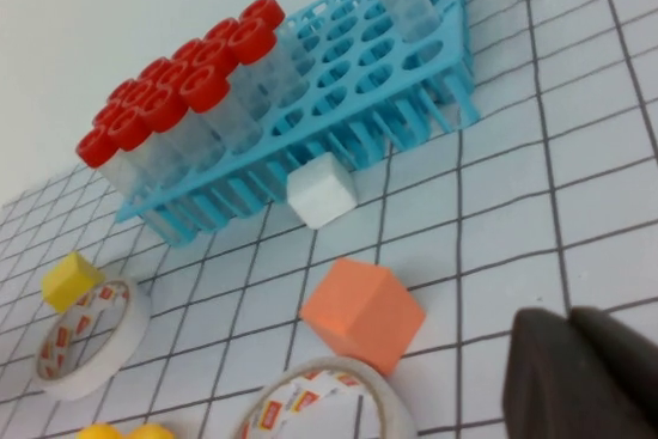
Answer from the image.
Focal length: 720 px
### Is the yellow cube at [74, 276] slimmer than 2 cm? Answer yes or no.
No

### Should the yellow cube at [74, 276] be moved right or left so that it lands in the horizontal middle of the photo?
Right

